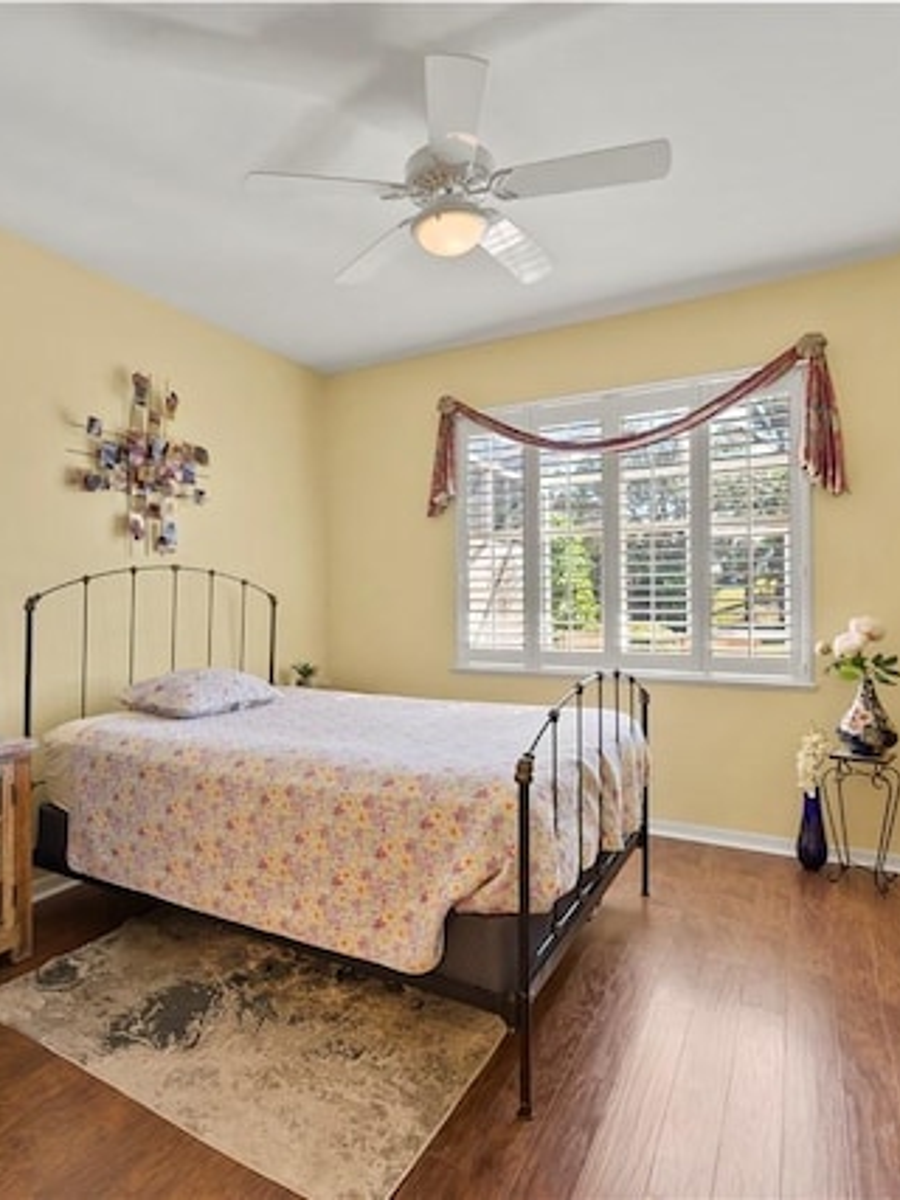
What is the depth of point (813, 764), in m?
3.371
